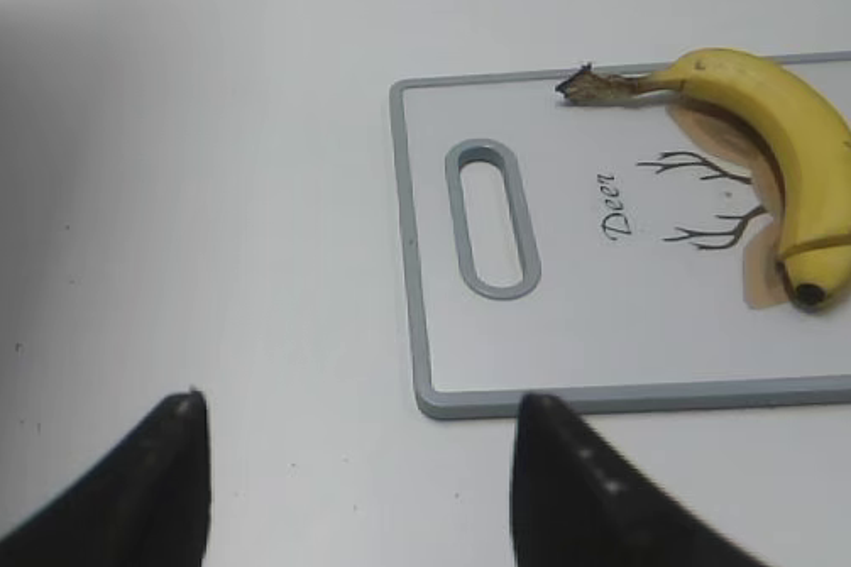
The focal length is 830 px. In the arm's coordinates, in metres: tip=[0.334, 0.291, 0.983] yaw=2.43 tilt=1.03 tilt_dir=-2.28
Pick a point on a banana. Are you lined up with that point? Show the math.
Banana: pixel (823, 251)
Going straight down, the gripper lands: below the image
Gap right in the image: about 0.217 m
Gap up in the image: about 0.190 m
Image right, in the arm's axes = (cos(yaw), sin(yaw)) = (cos(2.43), sin(2.43)) = (-0.757, 0.653)
Image up, in the arm's axes = (-sin(yaw), cos(yaw)) = (-0.653, -0.757)
Move = gap right * image right + gap up * image up = 0.217 * (-0.757, 0.653) + 0.190 * (-0.653, -0.757) = (-0.288, -0.002) m
Target = tip + move = (0.334, 0.291) + (-0.288, -0.002) = (0.046, 0.289) m
Distance to move = sqrt((-0.288)^2 + (-0.002)^2) = 0.288 m
Lined up (within 0.02 m)? 0.288 >= 0.02, so no
